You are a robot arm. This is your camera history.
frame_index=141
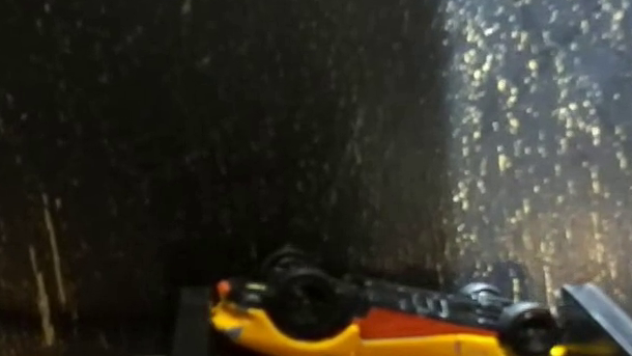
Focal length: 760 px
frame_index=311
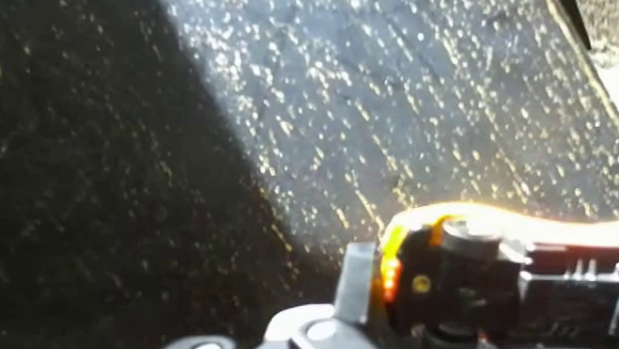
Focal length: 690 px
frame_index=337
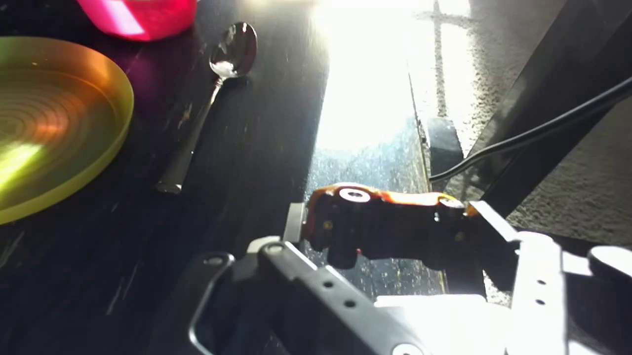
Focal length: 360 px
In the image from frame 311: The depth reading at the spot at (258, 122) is 0.195 m.
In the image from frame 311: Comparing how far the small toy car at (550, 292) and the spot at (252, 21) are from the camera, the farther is the spot at (252, 21).
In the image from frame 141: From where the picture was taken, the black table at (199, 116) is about 0.168 m away.
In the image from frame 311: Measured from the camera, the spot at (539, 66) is 0.203 m away.
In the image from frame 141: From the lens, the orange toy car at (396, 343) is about 0.150 m away.
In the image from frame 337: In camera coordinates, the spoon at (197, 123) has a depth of 0.300 m.
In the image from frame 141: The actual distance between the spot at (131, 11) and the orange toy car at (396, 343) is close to 0.090 m.
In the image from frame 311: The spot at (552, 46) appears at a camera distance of 0.203 m.
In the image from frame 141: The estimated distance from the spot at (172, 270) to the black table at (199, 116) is 0.035 m.
